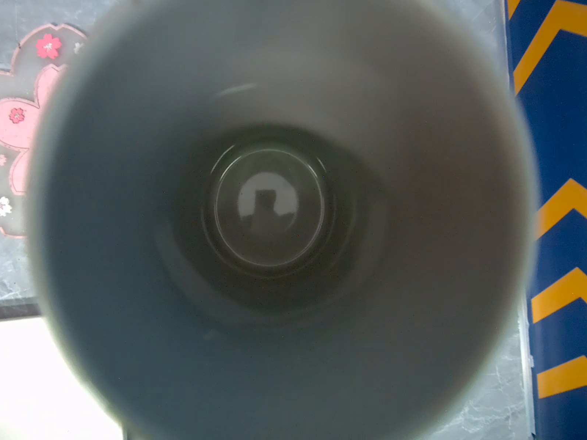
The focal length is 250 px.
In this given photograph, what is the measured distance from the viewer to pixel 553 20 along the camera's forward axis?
26.8cm

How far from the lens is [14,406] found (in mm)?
172

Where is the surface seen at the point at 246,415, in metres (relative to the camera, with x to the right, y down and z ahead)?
(-0.012, 0.047, 0.064)

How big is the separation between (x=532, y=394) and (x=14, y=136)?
57.5 centimetres

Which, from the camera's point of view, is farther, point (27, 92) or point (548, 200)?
point (548, 200)

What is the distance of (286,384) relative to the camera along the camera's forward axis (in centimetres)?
7.2

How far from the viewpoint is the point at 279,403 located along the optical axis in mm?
66

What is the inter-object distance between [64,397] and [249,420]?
0.218 m

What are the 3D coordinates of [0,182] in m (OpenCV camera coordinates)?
(-0.222, -0.027, 0.166)

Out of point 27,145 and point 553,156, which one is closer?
point 27,145

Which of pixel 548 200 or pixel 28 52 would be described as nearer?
pixel 28 52

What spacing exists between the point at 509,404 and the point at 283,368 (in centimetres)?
30.1

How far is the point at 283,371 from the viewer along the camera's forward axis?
7.7 centimetres

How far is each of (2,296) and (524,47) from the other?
544mm

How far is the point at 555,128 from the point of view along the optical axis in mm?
277

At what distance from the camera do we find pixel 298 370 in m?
0.082

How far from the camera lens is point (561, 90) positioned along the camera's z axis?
0.269 meters
